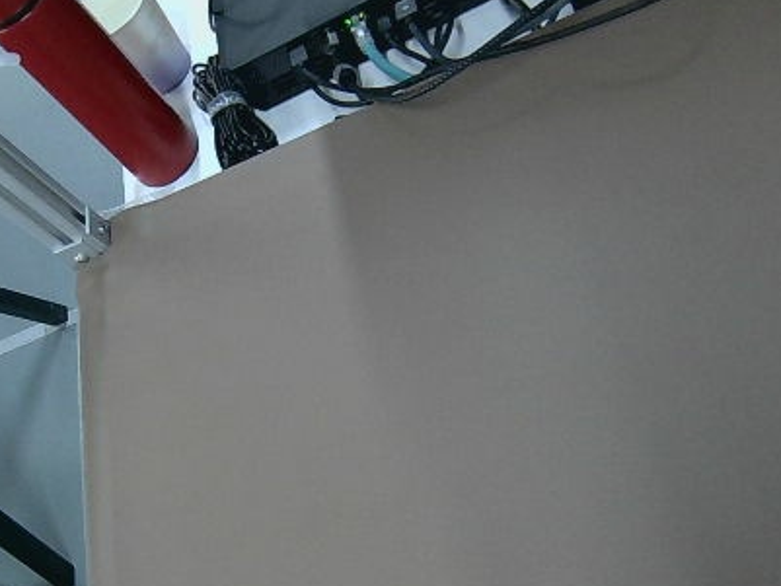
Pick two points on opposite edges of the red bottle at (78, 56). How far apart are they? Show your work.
Physical span: about 5.9 cm
Edge pixels: (46, 89), (103, 31)
Span in the image = sqrt((103 - 46)^2 + (89 - 31)^2) = 81 px
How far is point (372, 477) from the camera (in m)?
0.529
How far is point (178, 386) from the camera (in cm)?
61.5
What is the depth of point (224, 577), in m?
0.548
